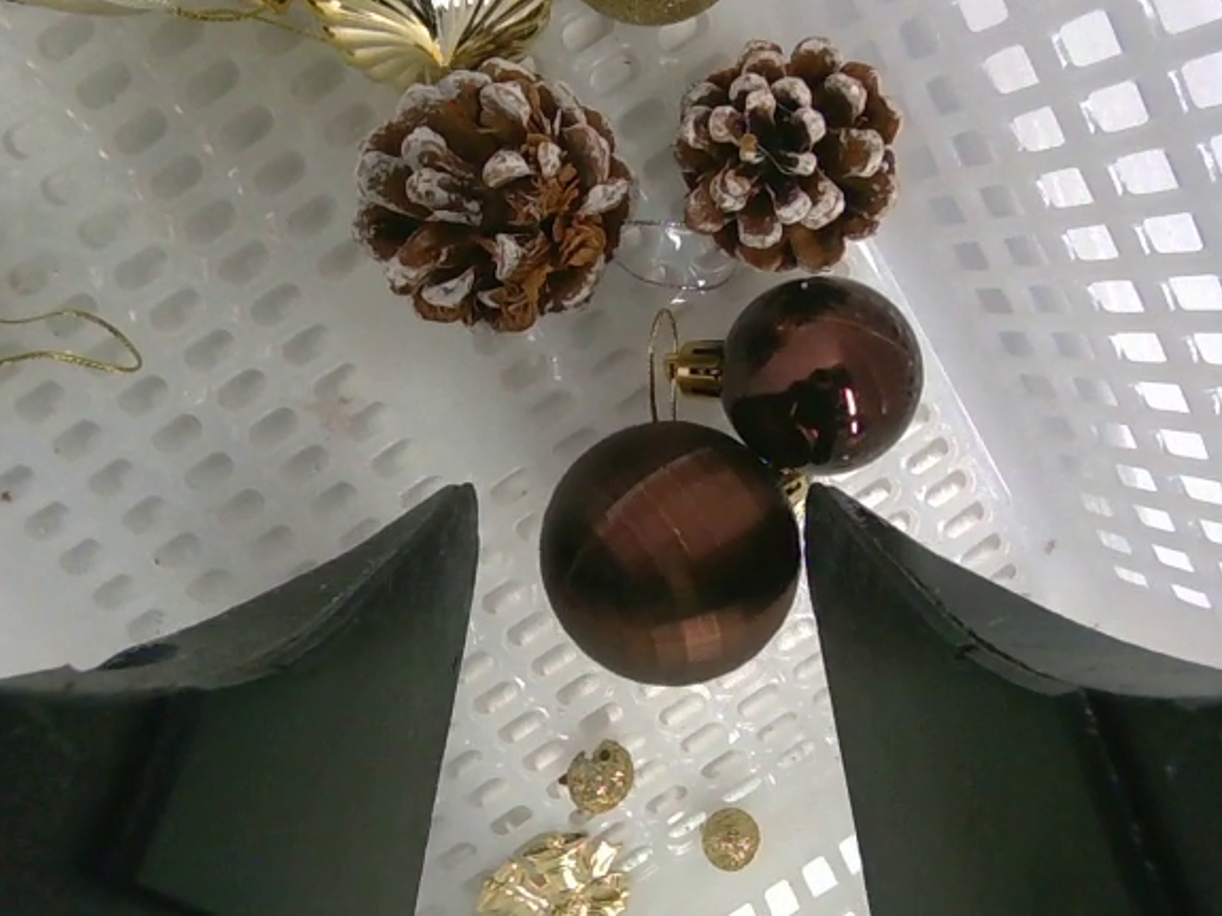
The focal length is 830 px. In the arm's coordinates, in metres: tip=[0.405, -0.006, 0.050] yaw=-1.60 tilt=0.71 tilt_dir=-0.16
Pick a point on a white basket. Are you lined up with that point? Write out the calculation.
White basket: pixel (1095, 60)
Where the gripper would land if lowered vertically: (638, 505)
Offset right in the picture ≈ 0.063 m
Offset up in the picture ≈ 0.071 m
Picture right, in the arm's axes = (cos(yaw), sin(yaw)) = (cos(-1.60), sin(-1.60)) = (-0.029, -1.000)
Picture up, in the arm's axes = (-sin(yaw), cos(yaw)) = (1.000, -0.029)
Move = offset right * picture right + offset up * picture up = 0.063 * (-0.029, -1.000) + 0.071 * (1.000, -0.029) = (0.069, -0.065) m
New position = tip + move = (0.405, -0.006) + (0.069, -0.065) = (0.474, -0.071) m
Distance to move = sqrt(0.069^2 + (-0.065)^2) = 0.095 m
Lined up (within 0.02 m)? 0.095 >= 0.02, so no
